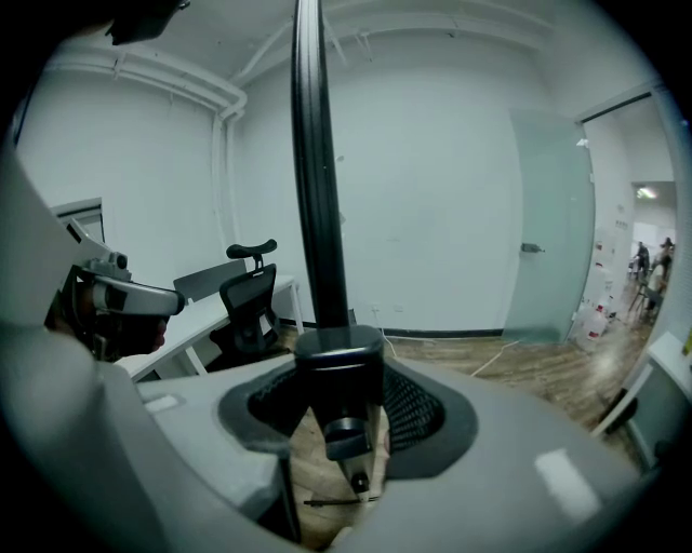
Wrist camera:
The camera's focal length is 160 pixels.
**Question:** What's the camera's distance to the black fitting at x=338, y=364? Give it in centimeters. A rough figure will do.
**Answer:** 7 centimeters

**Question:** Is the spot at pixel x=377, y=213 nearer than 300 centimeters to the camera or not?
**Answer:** yes

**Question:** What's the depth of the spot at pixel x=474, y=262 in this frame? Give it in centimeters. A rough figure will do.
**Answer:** 128 centimeters

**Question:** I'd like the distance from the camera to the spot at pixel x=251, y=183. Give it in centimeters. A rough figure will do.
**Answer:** 160 centimeters

